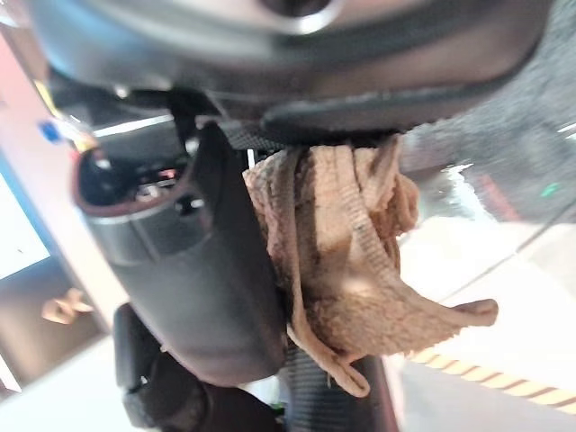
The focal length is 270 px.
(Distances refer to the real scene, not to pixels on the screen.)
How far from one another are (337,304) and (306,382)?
114mm

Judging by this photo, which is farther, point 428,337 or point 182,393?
point 182,393

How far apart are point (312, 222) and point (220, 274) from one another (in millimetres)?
28

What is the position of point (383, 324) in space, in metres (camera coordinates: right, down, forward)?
(0.028, 0.029, 0.079)

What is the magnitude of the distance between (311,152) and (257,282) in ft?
0.13

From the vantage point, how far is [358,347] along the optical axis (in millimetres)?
86

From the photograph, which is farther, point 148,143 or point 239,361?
point 239,361

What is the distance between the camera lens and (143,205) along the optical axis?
5.3 cm

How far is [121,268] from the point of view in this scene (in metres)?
0.06

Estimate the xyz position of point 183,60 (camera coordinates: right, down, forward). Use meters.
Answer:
(-0.017, -0.027, 0.044)

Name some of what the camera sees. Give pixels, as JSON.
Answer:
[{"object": "cloth", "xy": [351, 260]}]

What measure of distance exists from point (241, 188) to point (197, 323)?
1.55 inches

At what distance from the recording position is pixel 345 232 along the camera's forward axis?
0.237 feet

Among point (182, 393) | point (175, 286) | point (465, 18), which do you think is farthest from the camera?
point (182, 393)

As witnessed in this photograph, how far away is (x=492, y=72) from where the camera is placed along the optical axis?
50 mm

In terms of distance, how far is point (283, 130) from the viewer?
68 millimetres

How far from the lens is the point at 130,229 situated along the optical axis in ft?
0.18

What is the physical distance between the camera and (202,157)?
57mm
